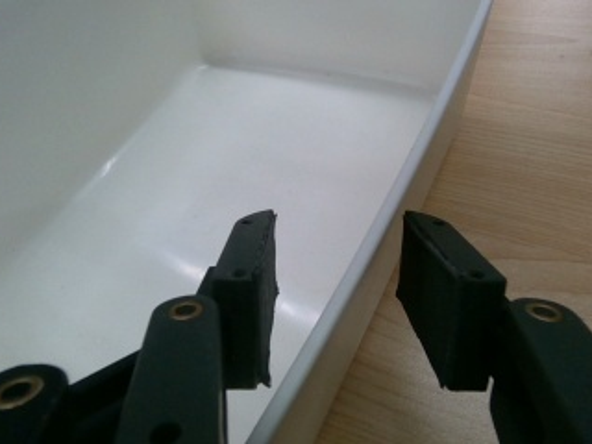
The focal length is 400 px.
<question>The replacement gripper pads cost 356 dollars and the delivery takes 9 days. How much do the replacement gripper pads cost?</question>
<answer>356 dollars</answer>
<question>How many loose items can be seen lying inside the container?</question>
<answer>None</answer>
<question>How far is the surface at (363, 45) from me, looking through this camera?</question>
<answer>8.8 in</answer>
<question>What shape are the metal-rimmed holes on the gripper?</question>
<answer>Round</answer>
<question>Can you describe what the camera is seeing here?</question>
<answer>A black two-fingered gripper is open, with one finger on each side of the wall of a white container. The container looks empty and rests on a light wooden surface.</answer>
